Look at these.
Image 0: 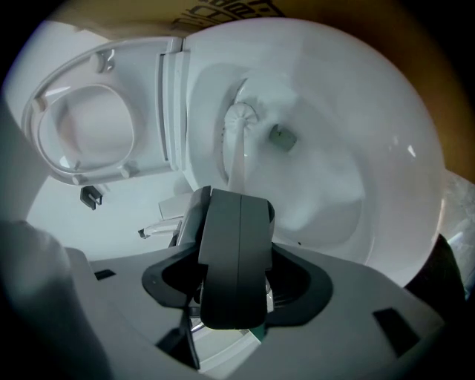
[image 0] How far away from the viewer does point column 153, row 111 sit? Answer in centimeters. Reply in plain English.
The camera is 22.2 centimeters from point column 153, row 111.
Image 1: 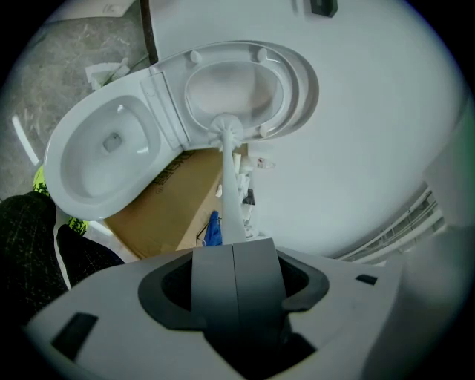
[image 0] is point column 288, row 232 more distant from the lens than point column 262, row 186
No.
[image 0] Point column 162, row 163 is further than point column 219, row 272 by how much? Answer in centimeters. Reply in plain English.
Around 28.9 centimeters deeper.
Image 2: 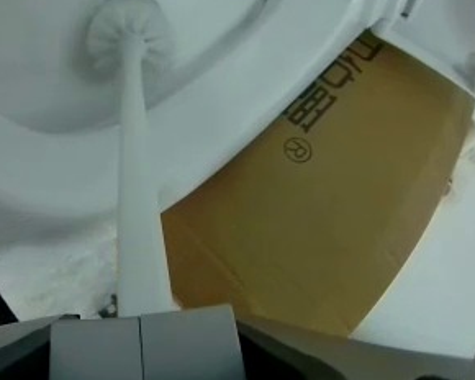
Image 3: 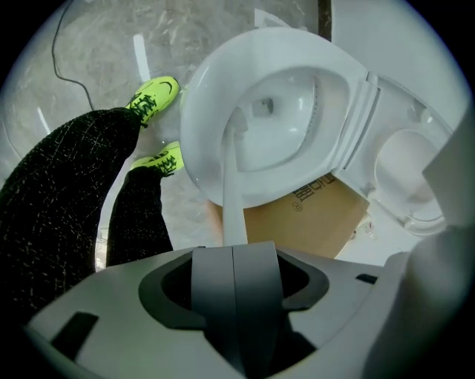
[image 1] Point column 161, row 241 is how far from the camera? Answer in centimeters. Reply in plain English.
27.8 centimeters.
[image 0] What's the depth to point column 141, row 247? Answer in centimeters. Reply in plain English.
It's about 174.6 centimeters away.
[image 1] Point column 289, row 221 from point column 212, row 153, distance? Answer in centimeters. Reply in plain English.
Approximately 113.0 centimeters.
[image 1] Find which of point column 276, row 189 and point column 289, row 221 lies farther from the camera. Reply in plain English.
Point column 289, row 221 lies farther out.
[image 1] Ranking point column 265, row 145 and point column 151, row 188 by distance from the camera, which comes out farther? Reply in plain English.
The farther one is point column 265, row 145.
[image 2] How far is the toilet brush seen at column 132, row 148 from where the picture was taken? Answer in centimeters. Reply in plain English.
The camera is 12.8 centimeters from the toilet brush seen at column 132, row 148.
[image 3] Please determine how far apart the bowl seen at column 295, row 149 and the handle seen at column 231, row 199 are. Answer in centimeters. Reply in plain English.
It comes to 41.4 centimeters.
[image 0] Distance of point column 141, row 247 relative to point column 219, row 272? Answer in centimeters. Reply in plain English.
Roughly 283.5 centimeters in a straight line.
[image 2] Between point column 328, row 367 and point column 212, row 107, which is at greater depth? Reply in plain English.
Point column 212, row 107 is further away.
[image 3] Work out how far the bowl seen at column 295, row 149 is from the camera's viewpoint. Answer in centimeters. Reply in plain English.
The depth is 41.1 centimeters.
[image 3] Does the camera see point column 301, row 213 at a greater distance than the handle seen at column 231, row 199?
Yes.
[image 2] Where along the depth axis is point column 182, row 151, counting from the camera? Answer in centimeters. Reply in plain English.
Around 22.0 centimeters.
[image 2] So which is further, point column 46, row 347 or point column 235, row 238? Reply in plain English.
point column 235, row 238
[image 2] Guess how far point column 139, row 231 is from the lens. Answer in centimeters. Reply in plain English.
Looks like 10.7 centimeters.
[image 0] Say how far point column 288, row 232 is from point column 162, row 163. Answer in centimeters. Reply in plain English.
Around 46.6 centimeters.
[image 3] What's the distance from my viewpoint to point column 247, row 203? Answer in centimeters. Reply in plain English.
Point column 247, row 203 sits about 27.8 centimeters away.
